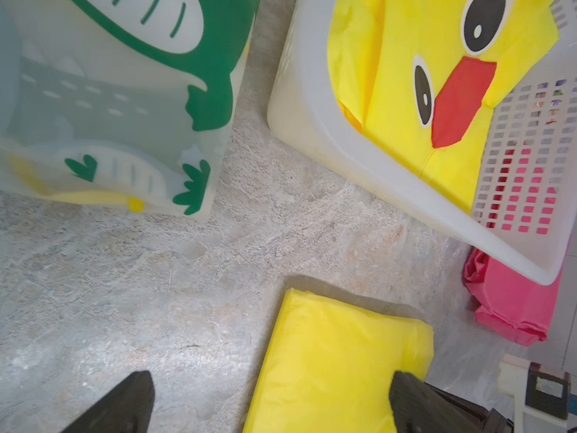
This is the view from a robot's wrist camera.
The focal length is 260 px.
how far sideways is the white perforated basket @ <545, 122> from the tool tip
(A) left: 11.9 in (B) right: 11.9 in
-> B
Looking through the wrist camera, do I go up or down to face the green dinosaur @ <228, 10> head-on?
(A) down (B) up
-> B
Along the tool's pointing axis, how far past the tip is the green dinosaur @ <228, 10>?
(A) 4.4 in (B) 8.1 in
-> A
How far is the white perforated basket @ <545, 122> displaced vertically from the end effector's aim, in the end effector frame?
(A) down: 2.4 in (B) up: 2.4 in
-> B
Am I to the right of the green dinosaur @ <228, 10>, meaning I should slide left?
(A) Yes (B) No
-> A
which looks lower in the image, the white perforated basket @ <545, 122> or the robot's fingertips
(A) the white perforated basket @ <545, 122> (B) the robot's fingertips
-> B
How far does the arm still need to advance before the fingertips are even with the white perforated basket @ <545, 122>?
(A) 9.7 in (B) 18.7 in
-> A
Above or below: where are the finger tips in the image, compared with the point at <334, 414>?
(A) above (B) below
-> A
